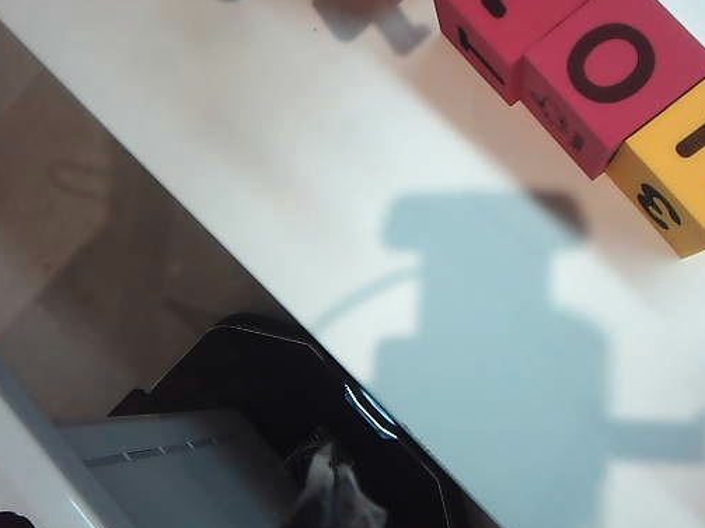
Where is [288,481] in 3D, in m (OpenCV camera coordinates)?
(-0.085, 0.291, 0.875)

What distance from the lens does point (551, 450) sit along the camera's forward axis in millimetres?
271

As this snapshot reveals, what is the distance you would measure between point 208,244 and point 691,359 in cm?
94.5

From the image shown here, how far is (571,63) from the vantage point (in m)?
0.23

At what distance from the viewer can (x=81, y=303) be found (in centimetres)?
117.1

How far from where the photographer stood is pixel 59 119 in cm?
120.9

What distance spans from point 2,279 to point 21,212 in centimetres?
12.7

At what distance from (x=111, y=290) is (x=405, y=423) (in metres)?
0.98

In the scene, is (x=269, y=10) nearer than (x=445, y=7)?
No

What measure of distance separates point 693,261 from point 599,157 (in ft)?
0.22

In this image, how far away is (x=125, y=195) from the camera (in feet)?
3.82

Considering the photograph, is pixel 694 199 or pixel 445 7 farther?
pixel 445 7

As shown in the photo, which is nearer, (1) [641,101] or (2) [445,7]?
(1) [641,101]

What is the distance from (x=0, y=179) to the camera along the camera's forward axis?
122.8cm

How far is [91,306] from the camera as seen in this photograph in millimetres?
1166

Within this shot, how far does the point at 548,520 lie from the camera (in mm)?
269

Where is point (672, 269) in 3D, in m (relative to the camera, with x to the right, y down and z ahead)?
(0.137, 0.002, 0.266)

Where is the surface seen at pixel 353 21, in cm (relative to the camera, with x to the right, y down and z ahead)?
(0.1, -11.9, 31.0)

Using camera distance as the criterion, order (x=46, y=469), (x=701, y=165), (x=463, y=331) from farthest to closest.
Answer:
(x=46, y=469) > (x=463, y=331) > (x=701, y=165)

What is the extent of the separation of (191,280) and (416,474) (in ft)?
1.67

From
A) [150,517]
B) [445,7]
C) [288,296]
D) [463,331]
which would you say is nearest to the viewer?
[445,7]

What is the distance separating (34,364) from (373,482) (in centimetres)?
67.1

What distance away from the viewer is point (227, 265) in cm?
110.7
